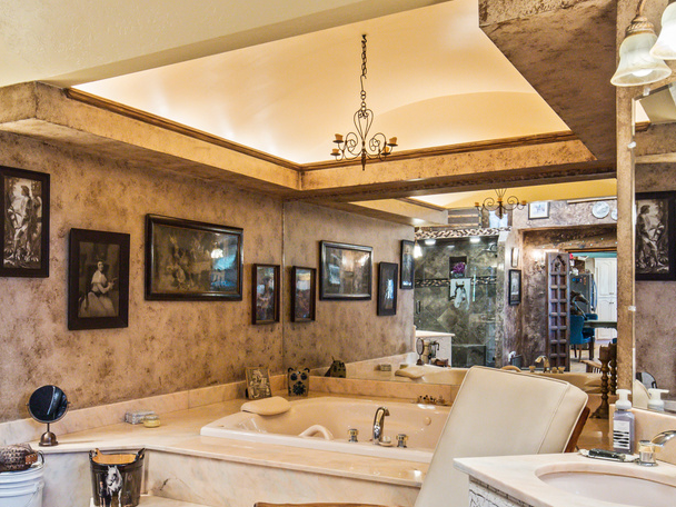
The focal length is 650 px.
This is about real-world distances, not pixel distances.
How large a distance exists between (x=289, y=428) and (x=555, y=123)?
2.92 m

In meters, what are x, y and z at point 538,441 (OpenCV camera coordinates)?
(0.64, 0.61, 2.11)

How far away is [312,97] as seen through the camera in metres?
4.68

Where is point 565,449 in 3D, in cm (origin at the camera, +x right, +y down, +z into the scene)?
(72, 63, 208)

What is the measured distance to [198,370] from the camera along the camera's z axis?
196 inches

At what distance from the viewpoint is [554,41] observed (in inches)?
99.9

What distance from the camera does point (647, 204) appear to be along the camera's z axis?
2205 millimetres

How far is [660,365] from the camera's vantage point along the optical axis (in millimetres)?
2132

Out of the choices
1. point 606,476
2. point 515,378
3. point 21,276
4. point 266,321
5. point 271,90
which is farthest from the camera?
point 266,321

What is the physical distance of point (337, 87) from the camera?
457cm

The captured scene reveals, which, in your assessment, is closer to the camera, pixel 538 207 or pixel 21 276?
pixel 21 276

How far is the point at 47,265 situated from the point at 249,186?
192 centimetres

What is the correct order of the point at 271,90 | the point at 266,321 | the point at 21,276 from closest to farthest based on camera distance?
the point at 21,276, the point at 271,90, the point at 266,321

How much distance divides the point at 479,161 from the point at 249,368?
2483 mm

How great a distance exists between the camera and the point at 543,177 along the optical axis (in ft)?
15.4

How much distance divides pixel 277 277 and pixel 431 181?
1.70 metres

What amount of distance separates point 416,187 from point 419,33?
1.49 meters

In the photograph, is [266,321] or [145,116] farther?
[266,321]

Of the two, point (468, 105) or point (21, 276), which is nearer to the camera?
point (21, 276)

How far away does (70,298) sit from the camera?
3.95 m

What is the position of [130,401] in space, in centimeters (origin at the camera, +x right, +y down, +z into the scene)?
(-144, 103, 432)

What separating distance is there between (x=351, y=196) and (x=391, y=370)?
4.94 feet

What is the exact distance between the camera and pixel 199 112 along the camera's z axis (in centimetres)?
446
